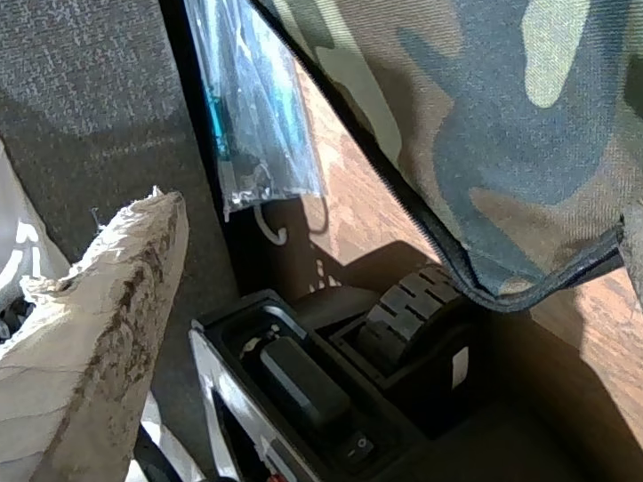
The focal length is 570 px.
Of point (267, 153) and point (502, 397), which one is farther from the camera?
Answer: point (267, 153)
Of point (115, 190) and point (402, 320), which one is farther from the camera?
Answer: point (115, 190)
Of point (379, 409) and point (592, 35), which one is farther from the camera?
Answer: point (379, 409)
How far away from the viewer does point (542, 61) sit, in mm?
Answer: 205
